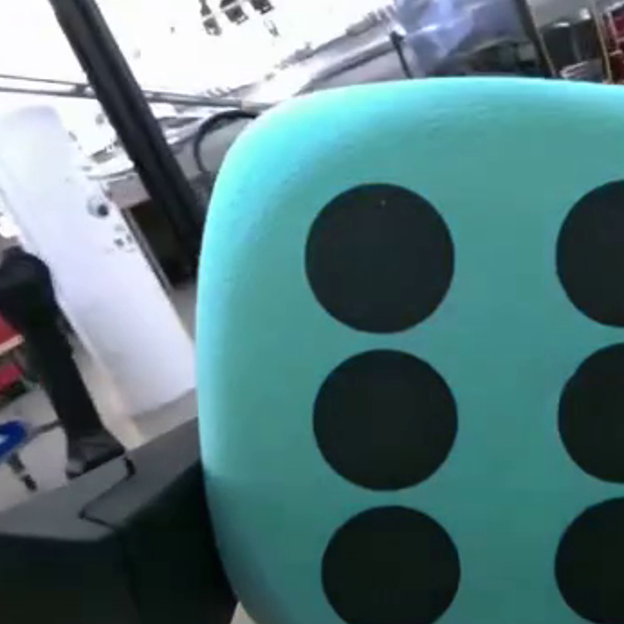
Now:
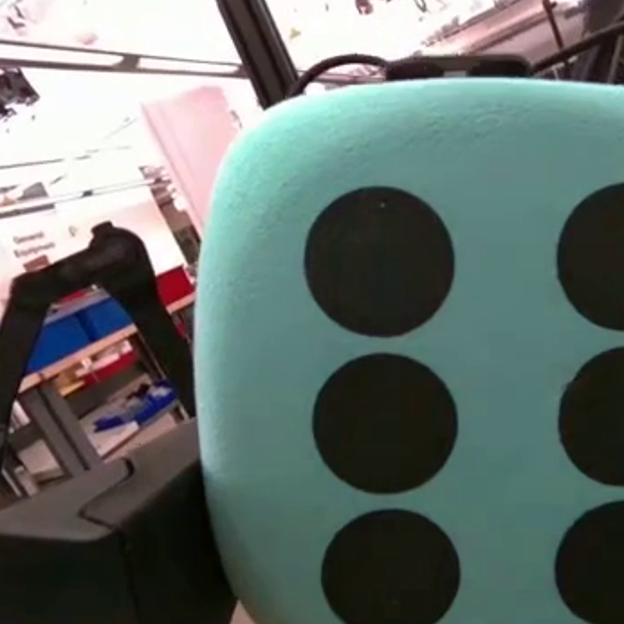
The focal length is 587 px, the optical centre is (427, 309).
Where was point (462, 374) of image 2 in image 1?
moved
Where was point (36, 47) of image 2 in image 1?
out of view
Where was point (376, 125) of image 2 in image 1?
moved
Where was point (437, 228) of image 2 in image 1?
moved
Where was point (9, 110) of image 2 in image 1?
out of view
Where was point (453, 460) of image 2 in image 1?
moved
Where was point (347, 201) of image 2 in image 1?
moved
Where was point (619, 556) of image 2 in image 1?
moved
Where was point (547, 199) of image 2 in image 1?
moved
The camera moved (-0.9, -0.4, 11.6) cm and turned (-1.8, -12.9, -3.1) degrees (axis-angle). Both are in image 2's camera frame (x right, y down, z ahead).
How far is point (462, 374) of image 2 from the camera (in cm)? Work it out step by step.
Match in image 1: it moved, so can't triangulate
Depth by eye ~ 6.6 cm
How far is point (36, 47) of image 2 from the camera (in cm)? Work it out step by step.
Match in image 1: out of view, so can't triangulate
Depth by eye ~ 391.3 cm
